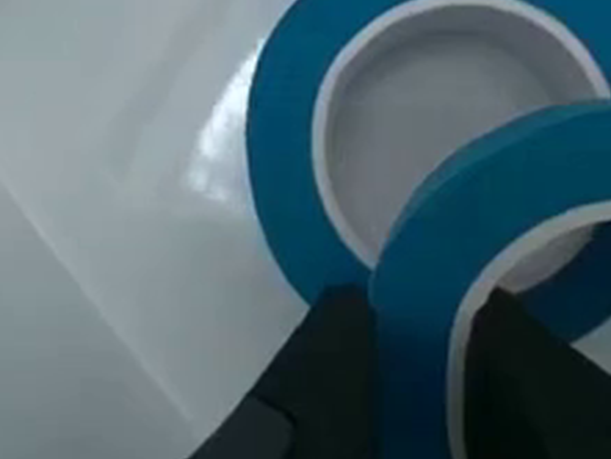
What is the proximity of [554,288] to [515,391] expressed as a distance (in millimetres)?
46

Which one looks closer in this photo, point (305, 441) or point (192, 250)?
point (305, 441)

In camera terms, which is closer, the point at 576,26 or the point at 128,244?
the point at 576,26

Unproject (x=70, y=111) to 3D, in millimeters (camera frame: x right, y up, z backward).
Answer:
(-38, 19, -146)

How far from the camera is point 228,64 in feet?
0.472

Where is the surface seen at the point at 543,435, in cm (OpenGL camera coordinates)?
(1.9, -1.6, -7.0)

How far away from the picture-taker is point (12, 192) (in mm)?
148

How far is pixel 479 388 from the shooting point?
88 mm

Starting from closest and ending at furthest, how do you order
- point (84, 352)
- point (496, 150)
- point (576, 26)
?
point (496, 150) → point (576, 26) → point (84, 352)

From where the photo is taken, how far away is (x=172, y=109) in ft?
0.475

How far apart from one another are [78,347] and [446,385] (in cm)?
6.6

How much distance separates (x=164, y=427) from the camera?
5.59 inches

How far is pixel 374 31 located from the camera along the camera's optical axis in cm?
11.9

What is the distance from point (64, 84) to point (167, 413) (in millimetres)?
55

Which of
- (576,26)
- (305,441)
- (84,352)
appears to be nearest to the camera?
(305,441)

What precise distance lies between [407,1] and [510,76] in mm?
21

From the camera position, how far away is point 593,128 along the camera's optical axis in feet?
0.303

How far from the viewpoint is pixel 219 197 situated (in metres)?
0.145

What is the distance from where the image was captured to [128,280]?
0.146 metres

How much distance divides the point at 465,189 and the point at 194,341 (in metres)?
0.065

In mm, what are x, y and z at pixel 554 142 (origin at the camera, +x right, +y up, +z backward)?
(26, 9, -93)

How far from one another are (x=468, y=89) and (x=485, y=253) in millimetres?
41

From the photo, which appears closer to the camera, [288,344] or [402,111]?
[288,344]
